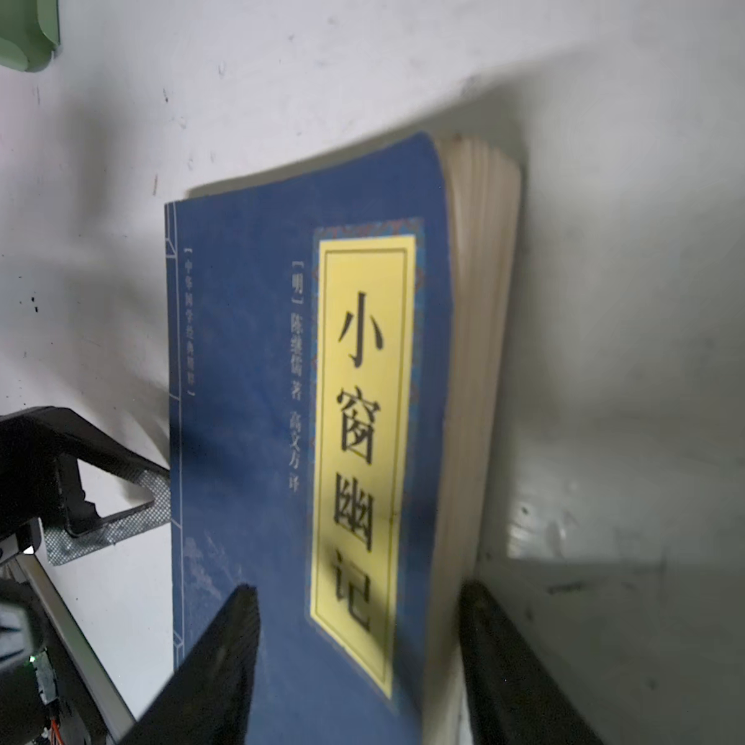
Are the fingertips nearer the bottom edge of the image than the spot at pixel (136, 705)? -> no
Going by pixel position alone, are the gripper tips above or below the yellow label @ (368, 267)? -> below
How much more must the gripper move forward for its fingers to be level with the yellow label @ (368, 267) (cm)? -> 2.4
